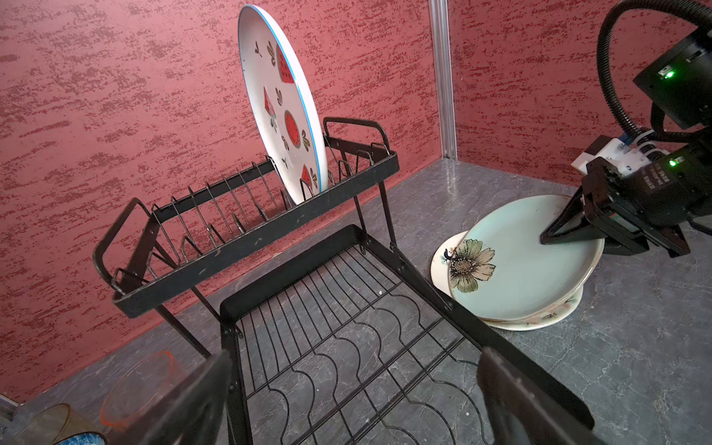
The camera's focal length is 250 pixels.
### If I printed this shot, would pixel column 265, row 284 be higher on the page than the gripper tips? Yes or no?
yes

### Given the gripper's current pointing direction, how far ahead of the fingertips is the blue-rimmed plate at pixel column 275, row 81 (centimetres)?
24.6cm

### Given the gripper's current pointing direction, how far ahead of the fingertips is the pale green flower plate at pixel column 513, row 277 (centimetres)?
21.3cm

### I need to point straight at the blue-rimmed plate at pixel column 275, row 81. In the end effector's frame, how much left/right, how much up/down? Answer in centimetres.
left: 8.0cm / up: 9.3cm

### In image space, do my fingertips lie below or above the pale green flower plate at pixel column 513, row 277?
below

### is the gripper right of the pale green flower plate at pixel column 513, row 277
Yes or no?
no

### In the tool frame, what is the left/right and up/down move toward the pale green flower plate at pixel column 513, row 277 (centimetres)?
right: 22.4cm / down: 13.2cm

